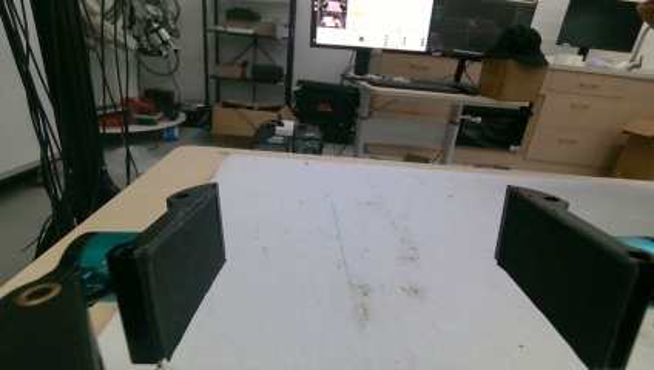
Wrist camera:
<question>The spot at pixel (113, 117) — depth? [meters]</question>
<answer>Roughly 2.45 m</answer>
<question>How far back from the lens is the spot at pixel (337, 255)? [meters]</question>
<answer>Roughly 0.27 m</answer>
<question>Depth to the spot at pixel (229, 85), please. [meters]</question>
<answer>Roughly 3.15 m</answer>
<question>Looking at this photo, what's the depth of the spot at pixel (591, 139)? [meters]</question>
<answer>Roughly 2.73 m</answer>
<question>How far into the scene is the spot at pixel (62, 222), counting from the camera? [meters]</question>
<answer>Roughly 0.92 m</answer>
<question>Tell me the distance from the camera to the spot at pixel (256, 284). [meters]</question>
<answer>Roughly 0.23 m</answer>
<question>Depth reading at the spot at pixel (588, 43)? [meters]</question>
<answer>Roughly 2.79 m</answer>
